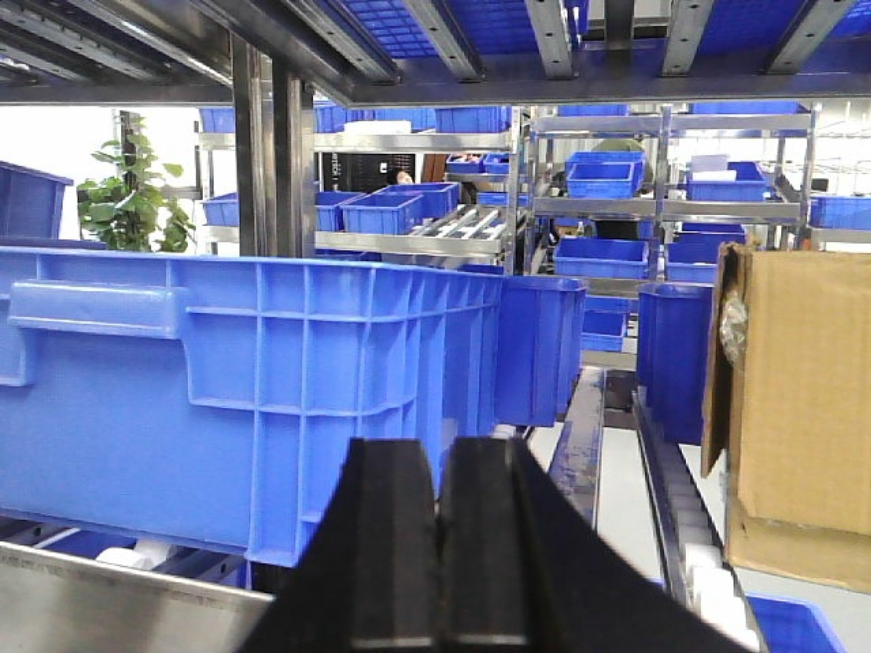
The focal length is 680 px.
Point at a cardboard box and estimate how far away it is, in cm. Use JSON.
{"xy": [803, 395], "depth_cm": 39.1}
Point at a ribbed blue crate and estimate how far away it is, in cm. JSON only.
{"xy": [260, 395], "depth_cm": 34.8}
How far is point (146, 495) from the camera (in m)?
0.377
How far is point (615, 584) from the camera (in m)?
0.073
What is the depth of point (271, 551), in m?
0.355
